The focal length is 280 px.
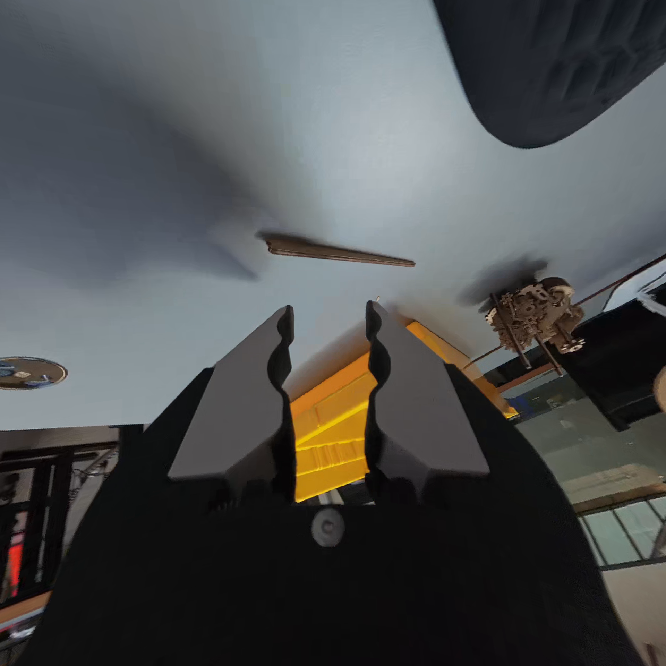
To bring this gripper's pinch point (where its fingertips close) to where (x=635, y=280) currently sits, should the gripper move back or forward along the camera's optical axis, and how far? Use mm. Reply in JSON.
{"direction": "forward", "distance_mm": 264}

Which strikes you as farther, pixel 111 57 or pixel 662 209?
pixel 662 209

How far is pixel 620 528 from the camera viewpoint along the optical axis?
11.235 ft

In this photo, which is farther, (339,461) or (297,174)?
(339,461)

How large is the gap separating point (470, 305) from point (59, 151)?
30.6 centimetres

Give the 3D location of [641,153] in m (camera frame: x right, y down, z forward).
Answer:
(0.201, -0.117, 0.182)

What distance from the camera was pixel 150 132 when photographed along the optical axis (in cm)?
8.8

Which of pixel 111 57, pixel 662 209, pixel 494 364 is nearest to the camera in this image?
pixel 111 57

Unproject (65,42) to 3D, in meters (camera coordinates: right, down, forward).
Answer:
(-0.065, -0.071, 0.068)

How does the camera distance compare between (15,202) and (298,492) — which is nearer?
(15,202)

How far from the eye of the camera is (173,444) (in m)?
0.069

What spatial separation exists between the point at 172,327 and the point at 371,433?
141 mm

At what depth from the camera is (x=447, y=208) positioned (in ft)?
0.531

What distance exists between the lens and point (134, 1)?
0.220 ft

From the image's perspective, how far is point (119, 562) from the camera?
1.94 inches

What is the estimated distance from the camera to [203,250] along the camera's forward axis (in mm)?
128

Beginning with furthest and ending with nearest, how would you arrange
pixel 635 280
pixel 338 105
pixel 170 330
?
pixel 635 280
pixel 170 330
pixel 338 105

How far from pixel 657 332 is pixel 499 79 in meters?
1.482

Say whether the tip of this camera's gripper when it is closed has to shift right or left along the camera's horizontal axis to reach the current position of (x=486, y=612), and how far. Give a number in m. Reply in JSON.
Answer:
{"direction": "right", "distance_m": 0.024}

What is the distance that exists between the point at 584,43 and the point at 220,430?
16.9cm

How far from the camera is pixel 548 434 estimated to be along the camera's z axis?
370.7 cm

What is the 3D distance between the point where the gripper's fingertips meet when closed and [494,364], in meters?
0.552

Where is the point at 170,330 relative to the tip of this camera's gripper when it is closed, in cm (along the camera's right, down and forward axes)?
(-9.4, 1.1, 1.1)

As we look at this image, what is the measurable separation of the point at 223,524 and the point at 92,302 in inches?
5.19

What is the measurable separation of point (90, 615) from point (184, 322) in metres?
0.141

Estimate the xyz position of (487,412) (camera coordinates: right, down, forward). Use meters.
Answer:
(0.043, 0.022, 0.077)

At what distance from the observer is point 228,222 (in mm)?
121
